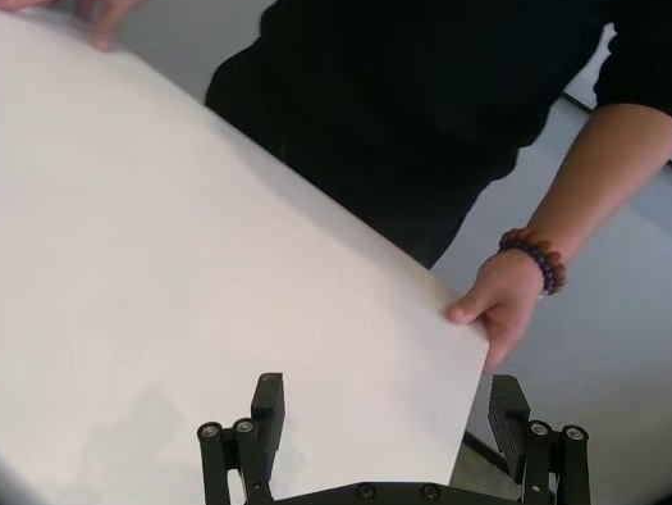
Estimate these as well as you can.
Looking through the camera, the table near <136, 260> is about 0.31 metres away.
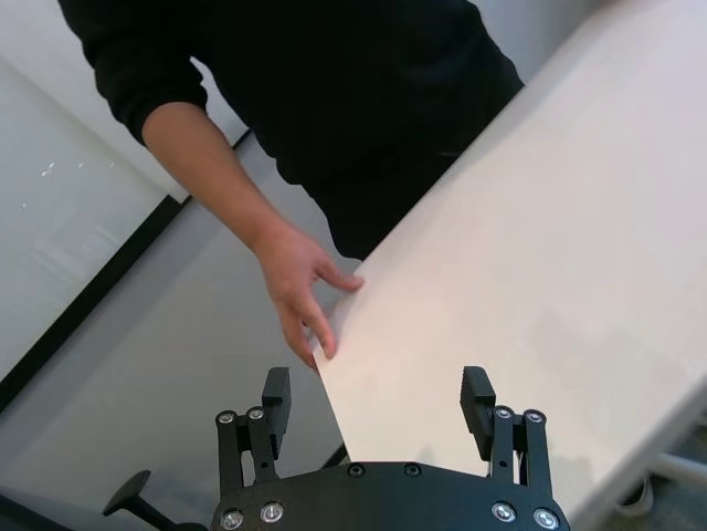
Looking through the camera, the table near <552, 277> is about 0.29 metres away.
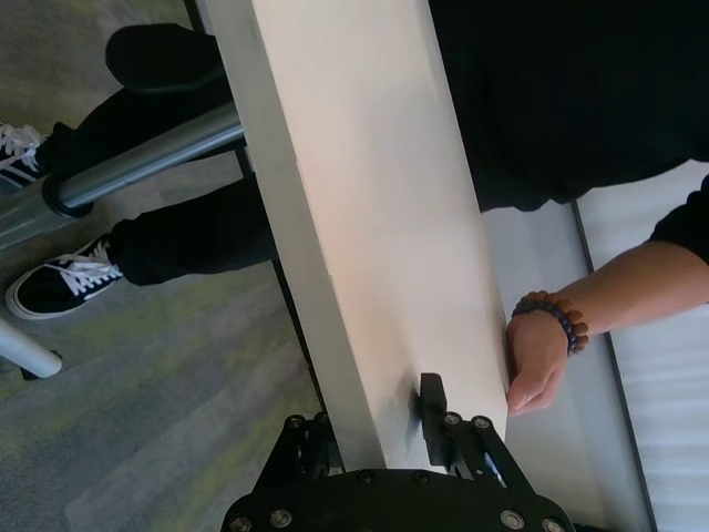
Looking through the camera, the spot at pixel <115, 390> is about 0.94 metres away.
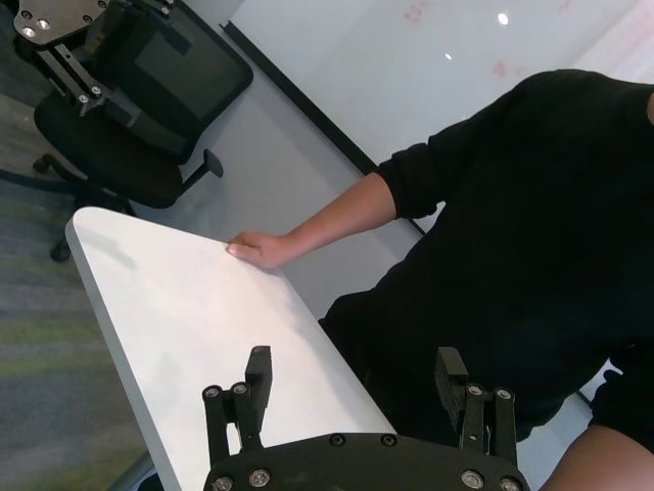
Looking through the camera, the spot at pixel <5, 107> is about 1.94 metres away.
